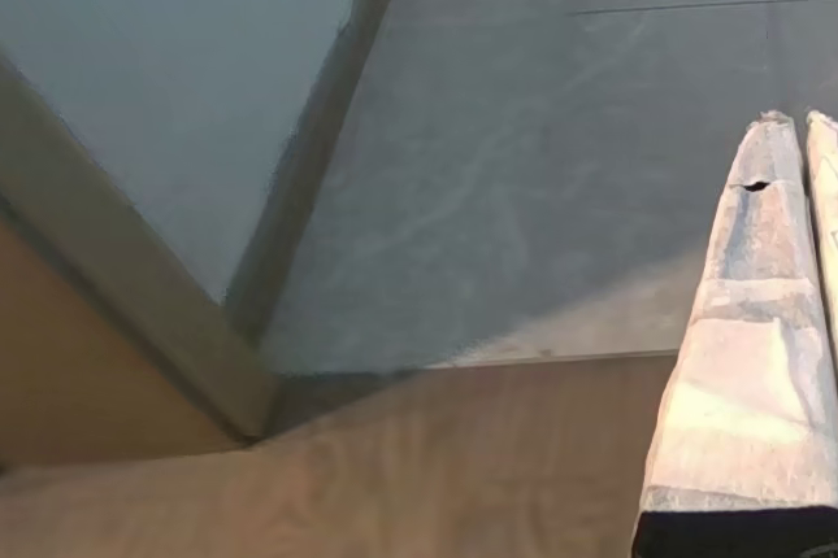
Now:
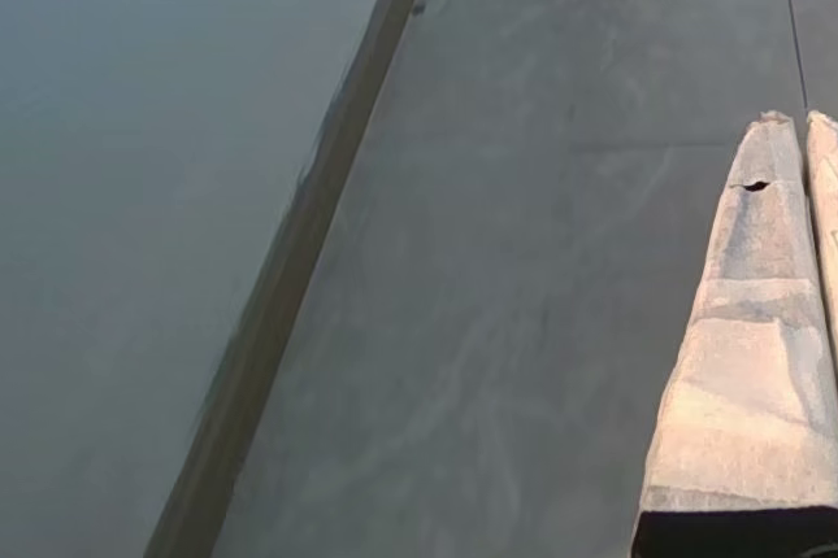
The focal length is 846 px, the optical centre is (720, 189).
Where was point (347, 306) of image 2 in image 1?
[380, 128]
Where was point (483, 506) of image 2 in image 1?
[499, 258]
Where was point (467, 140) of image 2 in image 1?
[476, 10]
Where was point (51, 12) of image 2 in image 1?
out of view
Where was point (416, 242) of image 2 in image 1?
[436, 83]
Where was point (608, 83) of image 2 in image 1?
out of view
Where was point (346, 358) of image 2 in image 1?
[381, 164]
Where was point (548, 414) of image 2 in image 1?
[550, 197]
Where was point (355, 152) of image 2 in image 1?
[380, 20]
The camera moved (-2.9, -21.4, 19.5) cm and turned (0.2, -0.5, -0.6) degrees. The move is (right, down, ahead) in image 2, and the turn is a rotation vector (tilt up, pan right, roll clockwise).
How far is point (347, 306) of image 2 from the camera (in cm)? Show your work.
In image 1: (380, 128)
Lens distortion: small
With the camera's turn undone = (380, 128) rotated by (-0.2, 0.5, 0.6) degrees = (389, 128)
Shift in y = 128 - 306 = -178 px
Pixels from centre = 128 - 189 = -61 px
Depth = (focal length × move down - pixels from centre × move ahead) / shift = (846 × (-21.4) - (-61) × 19.5) / (-178) = (-18104.4 - (-1189.5)) / (-178) = -16914.9 / (-178) = 95.0 cm
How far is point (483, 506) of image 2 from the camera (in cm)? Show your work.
In image 1: (499, 258)
Lens distortion: small
With the camera's turn undone = (499, 258) rotated by (-0.2, 0.5, 0.6) degrees = (506, 259)
Shift in y = 259 - 506 = -247 px
Pixels from centre = 259 - 189 = 70 px
Depth = (focal length × move down - pixels from centre × move ahead) / shift = (846 × (-21.4) - 70 × 19.5) / (-247) = (-18104.4 - 1365) / (-247) = -19469.4 / (-247) = 78.8 cm
